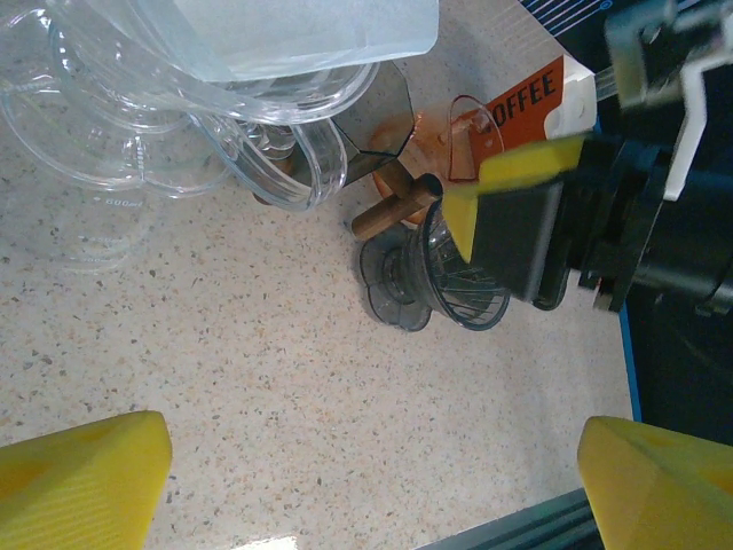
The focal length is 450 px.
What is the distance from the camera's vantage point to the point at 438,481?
0.38m

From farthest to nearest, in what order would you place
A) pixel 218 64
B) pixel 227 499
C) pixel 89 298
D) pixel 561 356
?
pixel 561 356 → pixel 227 499 → pixel 89 298 → pixel 218 64

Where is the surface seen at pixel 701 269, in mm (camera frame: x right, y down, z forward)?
(146, -2, 192)

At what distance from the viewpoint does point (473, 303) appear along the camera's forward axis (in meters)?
0.35

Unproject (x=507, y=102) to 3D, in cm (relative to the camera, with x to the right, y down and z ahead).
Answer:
(15.3, -18.6, 47.9)

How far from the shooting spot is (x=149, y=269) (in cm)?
25.6

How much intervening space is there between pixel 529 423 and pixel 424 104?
36.5 cm

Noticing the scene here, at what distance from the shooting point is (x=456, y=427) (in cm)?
40.9

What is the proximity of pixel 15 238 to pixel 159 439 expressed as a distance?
0.19m

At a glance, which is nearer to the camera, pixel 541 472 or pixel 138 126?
pixel 138 126

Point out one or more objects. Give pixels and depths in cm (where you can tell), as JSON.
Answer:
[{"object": "clear dripper", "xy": [286, 160]}, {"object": "dark ribbed dripper", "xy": [447, 281]}, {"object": "coffee box", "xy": [544, 97], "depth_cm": 43.8}, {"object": "coffee filter", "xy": [298, 34], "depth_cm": 9.9}, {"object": "orange dripper", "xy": [464, 126], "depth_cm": 40.2}]

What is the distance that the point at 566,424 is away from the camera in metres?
0.55

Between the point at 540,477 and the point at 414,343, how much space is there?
241 millimetres

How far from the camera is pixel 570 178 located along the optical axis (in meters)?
0.19

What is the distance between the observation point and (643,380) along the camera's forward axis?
0.74m

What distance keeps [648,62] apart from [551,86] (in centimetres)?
28.0

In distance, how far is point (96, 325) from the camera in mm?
233

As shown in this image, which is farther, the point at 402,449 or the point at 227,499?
the point at 402,449
